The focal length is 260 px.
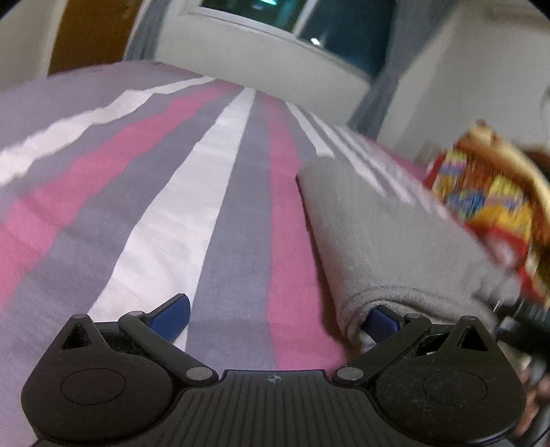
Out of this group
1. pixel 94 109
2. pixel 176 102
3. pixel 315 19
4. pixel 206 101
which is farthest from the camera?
pixel 315 19

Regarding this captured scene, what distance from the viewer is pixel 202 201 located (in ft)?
0.688

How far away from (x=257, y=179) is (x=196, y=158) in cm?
7.4

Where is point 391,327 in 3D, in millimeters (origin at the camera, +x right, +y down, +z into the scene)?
(50, 39, 98)

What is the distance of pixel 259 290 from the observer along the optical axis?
0.158m

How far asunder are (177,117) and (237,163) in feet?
0.562

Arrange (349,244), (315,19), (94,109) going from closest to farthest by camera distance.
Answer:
(349,244) → (94,109) → (315,19)

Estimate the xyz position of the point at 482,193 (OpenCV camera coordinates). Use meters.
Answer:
(0.689, -0.146, 0.641)

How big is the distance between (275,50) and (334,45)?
18.55 inches

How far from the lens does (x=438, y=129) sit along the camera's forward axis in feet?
4.999

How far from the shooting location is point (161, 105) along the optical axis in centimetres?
39.3

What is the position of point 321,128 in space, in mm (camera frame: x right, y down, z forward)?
(151, -357, 786)

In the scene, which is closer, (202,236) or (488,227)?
(202,236)

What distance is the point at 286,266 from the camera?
0.183 meters

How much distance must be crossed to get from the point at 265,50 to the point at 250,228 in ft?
6.126

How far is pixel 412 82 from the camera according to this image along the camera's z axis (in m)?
1.641

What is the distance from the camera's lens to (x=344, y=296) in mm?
138

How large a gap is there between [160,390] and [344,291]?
0.113 meters

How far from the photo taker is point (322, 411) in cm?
4.7

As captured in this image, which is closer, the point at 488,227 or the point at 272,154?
the point at 272,154

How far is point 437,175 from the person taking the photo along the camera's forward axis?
33.79 inches

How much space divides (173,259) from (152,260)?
13 millimetres
